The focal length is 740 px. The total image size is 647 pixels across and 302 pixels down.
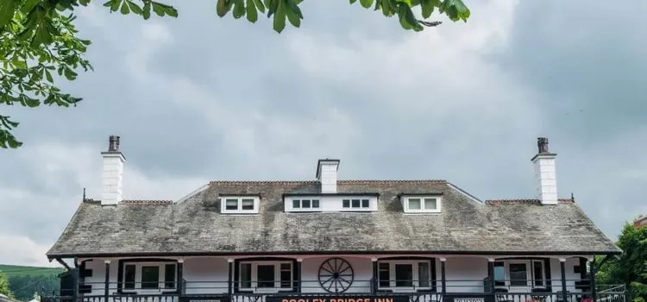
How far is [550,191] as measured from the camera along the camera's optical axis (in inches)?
1123

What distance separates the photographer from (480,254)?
2500 centimetres

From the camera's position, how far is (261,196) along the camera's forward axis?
28500mm

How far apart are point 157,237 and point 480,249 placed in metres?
11.0

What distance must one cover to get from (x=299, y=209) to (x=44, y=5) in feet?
76.1

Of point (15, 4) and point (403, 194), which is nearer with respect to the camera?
point (15, 4)

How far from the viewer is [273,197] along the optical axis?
2848cm

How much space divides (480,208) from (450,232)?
254cm

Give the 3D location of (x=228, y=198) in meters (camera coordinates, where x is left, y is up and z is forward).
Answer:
(3.50, -1.73, 27.27)

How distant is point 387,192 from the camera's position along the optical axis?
2892 cm

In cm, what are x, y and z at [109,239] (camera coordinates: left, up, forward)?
(735, -303, 2542)

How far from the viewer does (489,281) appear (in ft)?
83.3

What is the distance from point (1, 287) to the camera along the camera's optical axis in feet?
145

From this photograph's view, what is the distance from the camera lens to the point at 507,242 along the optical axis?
2547 cm

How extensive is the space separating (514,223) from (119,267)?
14177 mm

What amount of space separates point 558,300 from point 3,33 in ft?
72.8

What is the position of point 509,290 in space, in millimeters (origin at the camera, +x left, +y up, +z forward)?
(-6516, -4883, 26000)

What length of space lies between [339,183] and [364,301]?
600 cm

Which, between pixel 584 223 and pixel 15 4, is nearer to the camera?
pixel 15 4

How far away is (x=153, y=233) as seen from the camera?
25891mm
